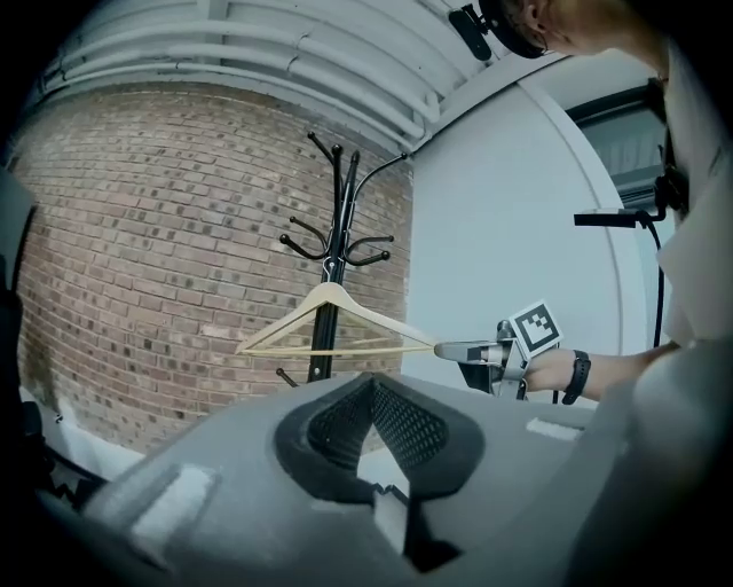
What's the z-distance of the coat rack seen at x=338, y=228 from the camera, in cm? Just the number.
40.2
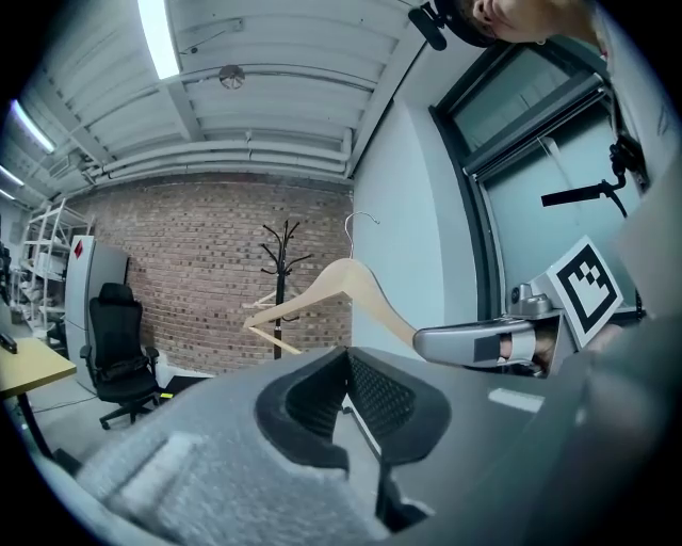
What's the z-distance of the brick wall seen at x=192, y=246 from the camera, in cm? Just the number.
123.2
